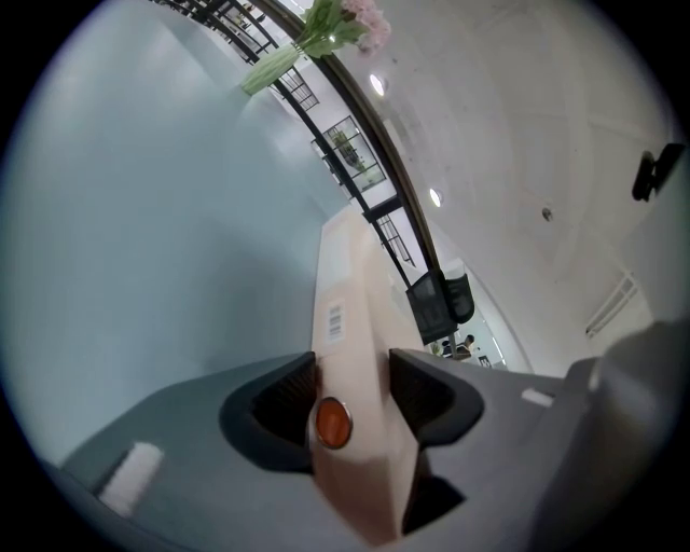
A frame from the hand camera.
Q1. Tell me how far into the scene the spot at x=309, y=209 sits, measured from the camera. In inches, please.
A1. It's 9.0 inches away.

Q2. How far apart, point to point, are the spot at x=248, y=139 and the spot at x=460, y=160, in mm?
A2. 4609 millimeters

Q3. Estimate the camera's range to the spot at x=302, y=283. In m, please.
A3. 0.146 meters from the camera.

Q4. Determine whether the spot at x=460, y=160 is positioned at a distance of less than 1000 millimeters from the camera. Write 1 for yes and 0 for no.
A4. 0

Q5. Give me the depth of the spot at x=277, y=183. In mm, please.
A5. The depth is 173 millimeters.

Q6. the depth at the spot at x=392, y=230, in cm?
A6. I'd say 554.5 centimeters.

